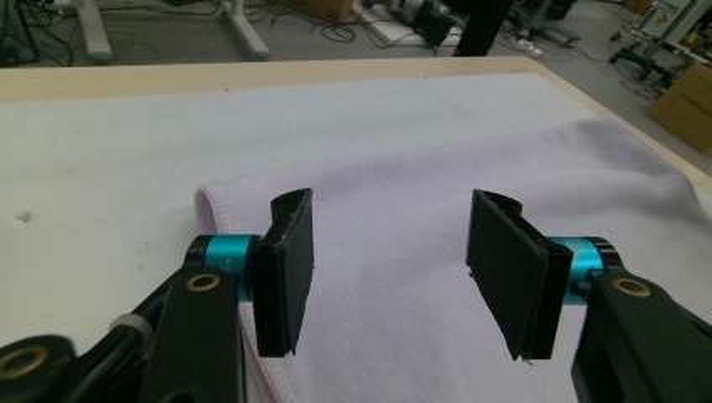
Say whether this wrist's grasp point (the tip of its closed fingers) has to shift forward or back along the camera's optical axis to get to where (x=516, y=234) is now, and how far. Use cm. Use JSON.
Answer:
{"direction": "back", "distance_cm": 3.5}

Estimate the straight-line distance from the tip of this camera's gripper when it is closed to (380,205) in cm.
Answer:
11.5

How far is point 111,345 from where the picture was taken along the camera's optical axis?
0.059 meters

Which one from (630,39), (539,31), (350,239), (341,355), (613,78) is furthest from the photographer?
(630,39)

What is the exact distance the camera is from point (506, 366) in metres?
0.174

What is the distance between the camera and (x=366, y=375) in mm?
155

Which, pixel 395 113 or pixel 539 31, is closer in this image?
pixel 395 113

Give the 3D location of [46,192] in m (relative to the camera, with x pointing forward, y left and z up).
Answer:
(0.177, 0.152, 0.005)

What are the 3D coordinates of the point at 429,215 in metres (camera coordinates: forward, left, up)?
(0.233, -0.046, -0.009)

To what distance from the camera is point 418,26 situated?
2.222 m

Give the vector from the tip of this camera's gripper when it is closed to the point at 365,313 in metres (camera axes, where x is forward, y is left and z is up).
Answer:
(0.062, 0.005, -0.046)

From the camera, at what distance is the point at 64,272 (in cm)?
15.3

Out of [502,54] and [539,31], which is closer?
[502,54]

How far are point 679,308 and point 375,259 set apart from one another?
0.145m

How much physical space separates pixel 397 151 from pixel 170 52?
1545 millimetres

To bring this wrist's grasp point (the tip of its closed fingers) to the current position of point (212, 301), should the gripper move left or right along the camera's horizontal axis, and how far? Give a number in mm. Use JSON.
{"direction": "left", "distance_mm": 34}

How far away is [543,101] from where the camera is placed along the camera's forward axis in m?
0.412

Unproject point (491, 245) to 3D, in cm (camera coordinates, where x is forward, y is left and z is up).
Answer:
(8.9, -3.3, -1.1)

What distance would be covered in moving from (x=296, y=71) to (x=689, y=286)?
13.84 inches

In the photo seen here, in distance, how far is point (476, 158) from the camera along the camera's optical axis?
287mm

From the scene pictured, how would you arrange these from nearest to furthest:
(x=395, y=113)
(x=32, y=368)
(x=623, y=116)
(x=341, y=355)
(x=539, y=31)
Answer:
(x=32, y=368) → (x=341, y=355) → (x=395, y=113) → (x=623, y=116) → (x=539, y=31)

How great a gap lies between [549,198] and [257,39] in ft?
5.257

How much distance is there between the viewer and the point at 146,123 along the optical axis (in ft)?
0.746

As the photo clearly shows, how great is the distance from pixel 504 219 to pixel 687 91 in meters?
2.858

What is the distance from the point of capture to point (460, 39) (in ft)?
4.137

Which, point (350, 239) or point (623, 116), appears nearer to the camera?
point (350, 239)

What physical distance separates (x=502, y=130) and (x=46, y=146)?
1.110 feet
